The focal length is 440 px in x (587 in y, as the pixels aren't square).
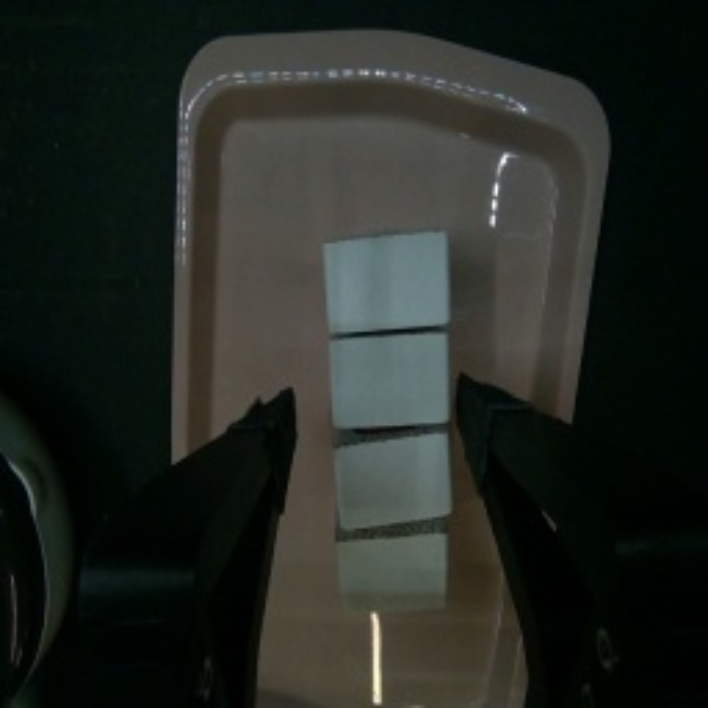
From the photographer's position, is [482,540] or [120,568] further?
[482,540]

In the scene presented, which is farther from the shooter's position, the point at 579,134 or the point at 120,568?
the point at 579,134

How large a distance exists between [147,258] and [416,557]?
5.45 inches

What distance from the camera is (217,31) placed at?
0.543ft

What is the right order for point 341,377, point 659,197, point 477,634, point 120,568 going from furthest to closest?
1. point 477,634
2. point 659,197
3. point 341,377
4. point 120,568

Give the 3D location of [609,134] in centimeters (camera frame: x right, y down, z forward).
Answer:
(9.5, -6.1, 16.0)

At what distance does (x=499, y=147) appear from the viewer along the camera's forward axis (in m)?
0.162

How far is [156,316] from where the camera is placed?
0.184m

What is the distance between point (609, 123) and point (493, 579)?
0.477 feet

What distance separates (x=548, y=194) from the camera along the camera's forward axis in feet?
0.539

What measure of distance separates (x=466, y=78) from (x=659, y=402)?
0.404 feet

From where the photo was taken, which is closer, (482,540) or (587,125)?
(587,125)

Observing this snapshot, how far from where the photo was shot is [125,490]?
0.647ft

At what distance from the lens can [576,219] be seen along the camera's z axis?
16.2 cm

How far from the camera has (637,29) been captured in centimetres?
15.6

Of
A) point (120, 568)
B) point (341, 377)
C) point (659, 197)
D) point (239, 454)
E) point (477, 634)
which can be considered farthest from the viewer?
point (477, 634)

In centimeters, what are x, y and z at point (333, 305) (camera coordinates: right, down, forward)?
(-0.7, -1.1, 13.5)

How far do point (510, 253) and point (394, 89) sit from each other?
0.064m

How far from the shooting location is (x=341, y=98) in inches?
6.40

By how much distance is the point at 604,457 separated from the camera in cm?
8.8

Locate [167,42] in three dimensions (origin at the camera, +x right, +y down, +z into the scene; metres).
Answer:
(-0.074, -0.090, 0.167)

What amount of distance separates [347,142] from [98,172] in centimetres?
10.3

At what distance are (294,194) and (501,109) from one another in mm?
81
